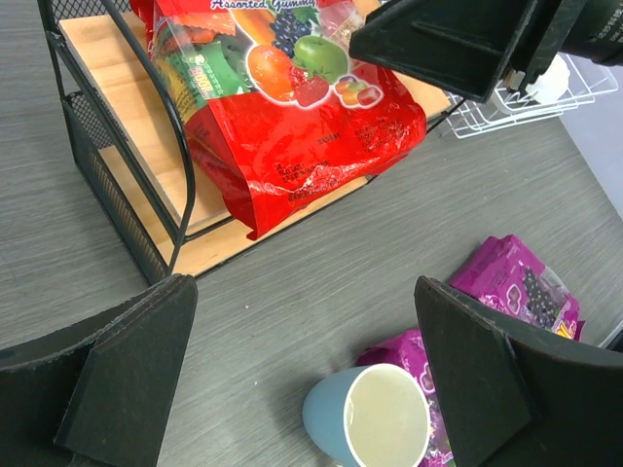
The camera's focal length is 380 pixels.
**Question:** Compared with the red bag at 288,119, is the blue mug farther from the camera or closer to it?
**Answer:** farther

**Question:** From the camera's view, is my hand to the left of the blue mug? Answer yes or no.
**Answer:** yes

